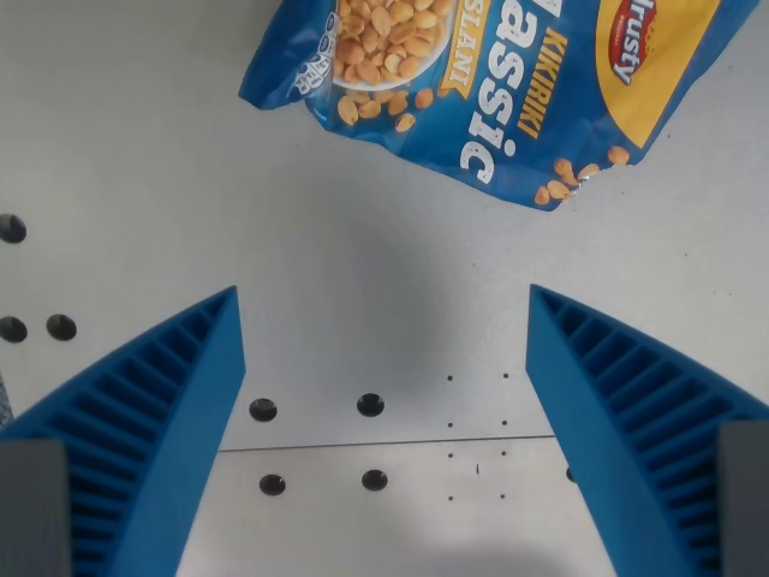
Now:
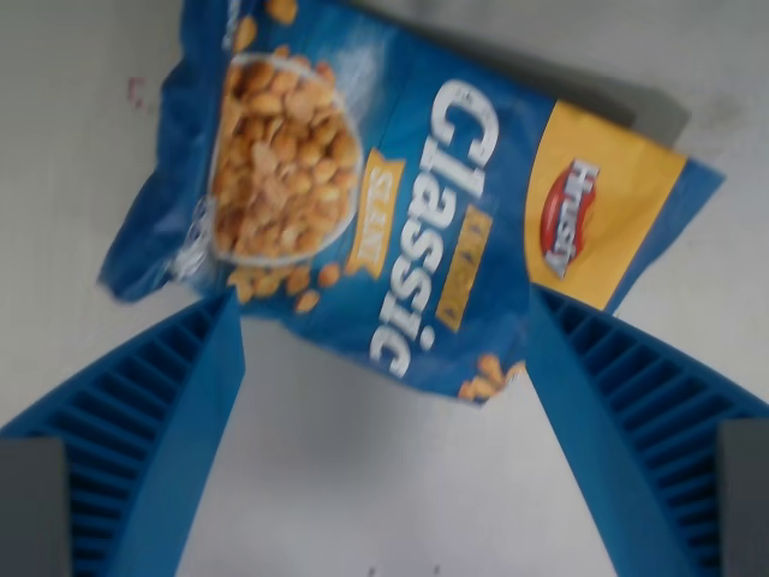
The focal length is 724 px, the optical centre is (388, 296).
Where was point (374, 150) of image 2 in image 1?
out of view
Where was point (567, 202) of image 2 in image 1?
[632, 19]
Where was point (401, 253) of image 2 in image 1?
[488, 73]
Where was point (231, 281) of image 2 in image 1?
[341, 106]
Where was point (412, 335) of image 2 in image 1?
[496, 147]
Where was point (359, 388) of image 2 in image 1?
[445, 208]
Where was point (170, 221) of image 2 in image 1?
[303, 34]
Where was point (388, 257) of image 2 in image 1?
[476, 78]
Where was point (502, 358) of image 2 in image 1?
[574, 163]
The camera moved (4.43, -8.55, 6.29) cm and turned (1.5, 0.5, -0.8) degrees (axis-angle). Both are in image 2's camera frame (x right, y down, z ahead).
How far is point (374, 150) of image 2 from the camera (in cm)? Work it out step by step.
Match in image 1: out of view, so can't triangulate
Depth ≈ 29.9 cm
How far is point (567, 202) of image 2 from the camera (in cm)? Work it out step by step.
Match in image 1: (632, 19)
Lens distortion: small
Without the rotation = (632, 19) rotated by (-1.5, -0.5, 0.8) degrees = (626, 45)
Disparity in y = 45 − 202 = -157 px
Pixels from centre = 45 − 296 = -251 px
Depth = (focal length × move down − pixels from centre × move ahead) / disparity = (724 × (-8.55) − (-251) × 6.29) / (-157) = (-6190.2 − (-1578.79)) / (-157) = -4611.41 / (-157) = 29.4 cm
